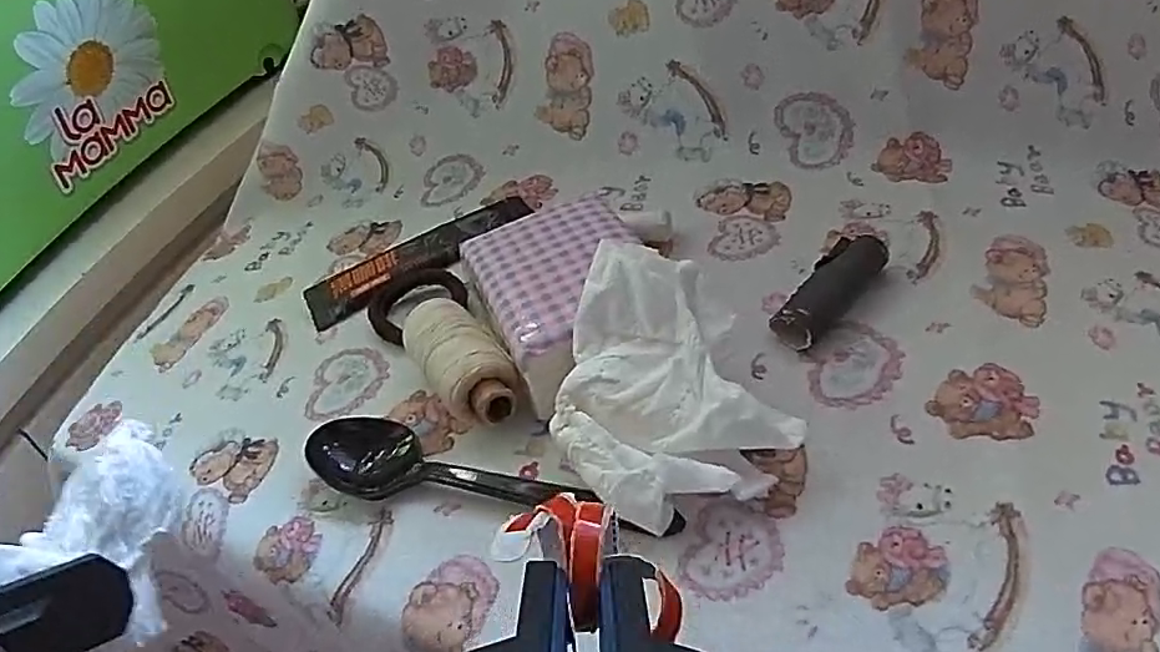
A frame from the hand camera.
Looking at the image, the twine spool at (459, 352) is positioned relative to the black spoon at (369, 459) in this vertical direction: up.
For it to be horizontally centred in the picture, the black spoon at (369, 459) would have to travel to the right.
